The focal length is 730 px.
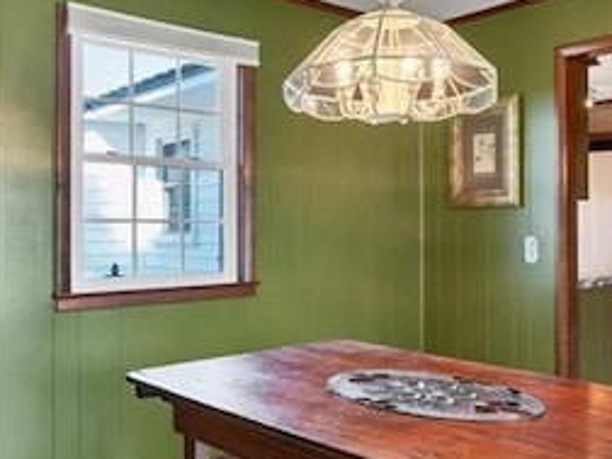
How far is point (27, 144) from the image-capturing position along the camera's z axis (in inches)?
125

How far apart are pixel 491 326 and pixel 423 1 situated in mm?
1857

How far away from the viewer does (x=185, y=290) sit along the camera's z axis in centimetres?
359

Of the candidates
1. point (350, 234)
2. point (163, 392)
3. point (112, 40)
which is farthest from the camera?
point (350, 234)

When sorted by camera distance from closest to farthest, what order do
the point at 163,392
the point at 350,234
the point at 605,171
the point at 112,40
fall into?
1. the point at 163,392
2. the point at 112,40
3. the point at 350,234
4. the point at 605,171

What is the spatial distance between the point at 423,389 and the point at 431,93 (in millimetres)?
927

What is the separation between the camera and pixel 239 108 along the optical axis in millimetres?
3762

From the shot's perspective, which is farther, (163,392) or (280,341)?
(280,341)

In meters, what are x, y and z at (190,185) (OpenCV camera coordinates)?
(-0.54, -0.22, 3.71)

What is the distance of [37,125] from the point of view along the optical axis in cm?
320

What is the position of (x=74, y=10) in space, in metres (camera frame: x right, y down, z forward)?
(-0.95, -0.93, 3.24)

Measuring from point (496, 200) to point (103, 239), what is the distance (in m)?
2.06

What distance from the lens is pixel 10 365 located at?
10.3ft

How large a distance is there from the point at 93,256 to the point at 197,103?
0.90m

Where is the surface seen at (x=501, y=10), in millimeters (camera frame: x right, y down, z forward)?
(1120, -1242, 4036)

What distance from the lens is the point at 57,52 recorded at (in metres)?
3.24

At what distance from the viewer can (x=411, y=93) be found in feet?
7.18

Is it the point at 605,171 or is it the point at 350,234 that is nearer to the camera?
the point at 350,234

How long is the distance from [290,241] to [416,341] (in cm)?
112

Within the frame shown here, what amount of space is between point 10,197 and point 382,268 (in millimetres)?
2059

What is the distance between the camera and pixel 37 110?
10.5 ft

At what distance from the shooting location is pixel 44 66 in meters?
3.21

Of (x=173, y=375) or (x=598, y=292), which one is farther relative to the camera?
(x=598, y=292)
